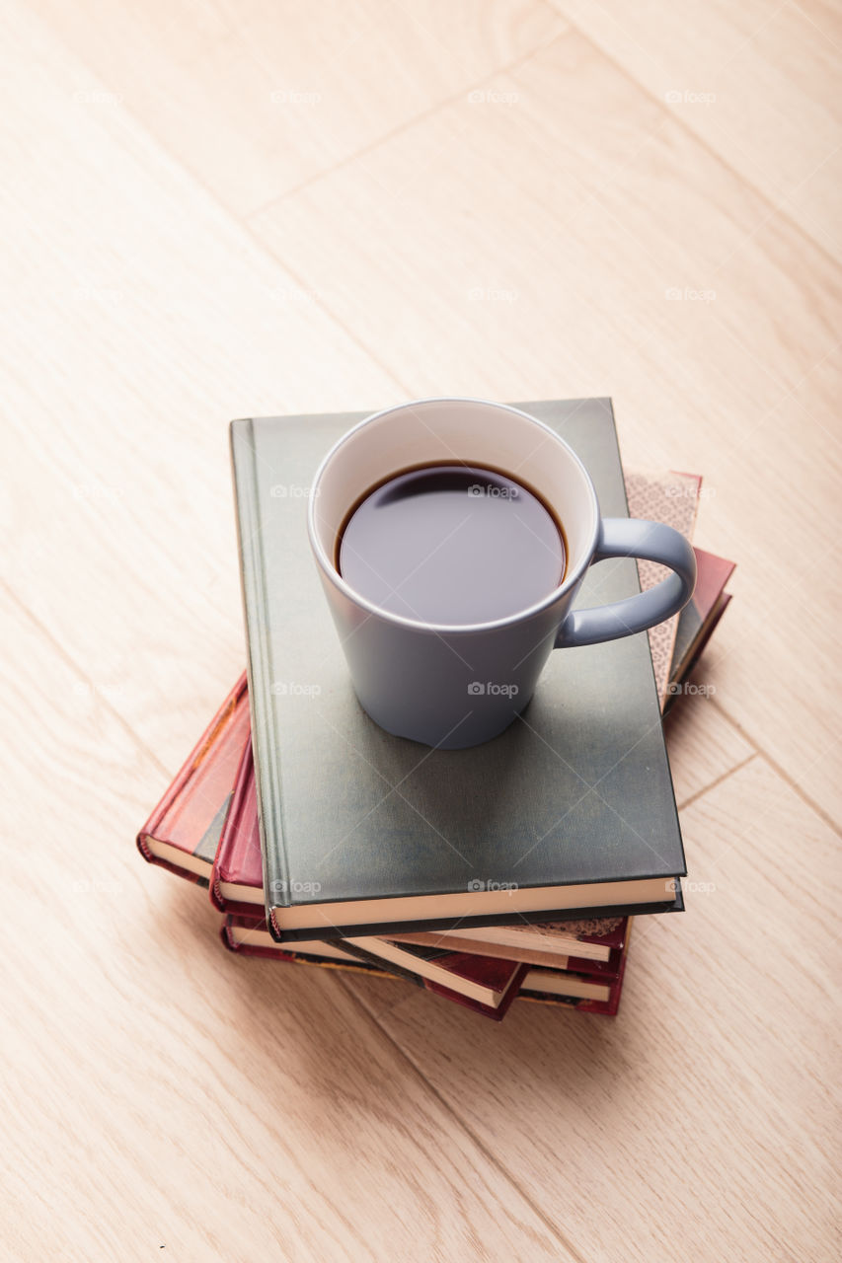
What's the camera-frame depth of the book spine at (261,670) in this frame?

The depth is 0.535 metres.

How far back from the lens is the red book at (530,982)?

Estimated at 0.567 metres.

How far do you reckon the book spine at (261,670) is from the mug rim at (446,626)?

Best guess: 0.100 metres.

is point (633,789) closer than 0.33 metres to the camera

Nope

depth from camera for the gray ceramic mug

0.465 metres from the camera.

